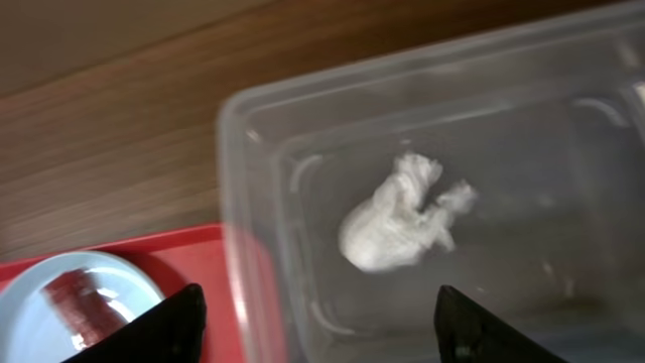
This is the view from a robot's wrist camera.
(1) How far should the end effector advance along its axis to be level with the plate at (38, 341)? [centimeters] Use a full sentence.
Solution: The axial distance from the jaws to the plate at (38, 341) is 12.1 cm.
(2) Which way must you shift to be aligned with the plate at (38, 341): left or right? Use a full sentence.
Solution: The plate at (38, 341) lies to the gripper's left.
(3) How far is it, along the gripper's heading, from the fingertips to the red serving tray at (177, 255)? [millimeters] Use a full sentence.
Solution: The approach-axis offset between the TCP and the red serving tray at (177, 255) is 157 mm.
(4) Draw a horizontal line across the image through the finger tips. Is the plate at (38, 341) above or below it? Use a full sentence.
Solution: The plate at (38, 341) appears below the finger tips in the image.
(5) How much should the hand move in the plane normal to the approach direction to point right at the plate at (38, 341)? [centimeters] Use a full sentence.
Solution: The alignment correction needed for the plate at (38, 341) in the gripper frame is 24.0 cm to the left and 16.8 cm down.
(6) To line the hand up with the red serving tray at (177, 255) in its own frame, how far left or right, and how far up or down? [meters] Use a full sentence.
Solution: To line the gripper up with the red serving tray at (177, 255) in its own frame, it should move 0.124 m to the left and 0.105 m down.
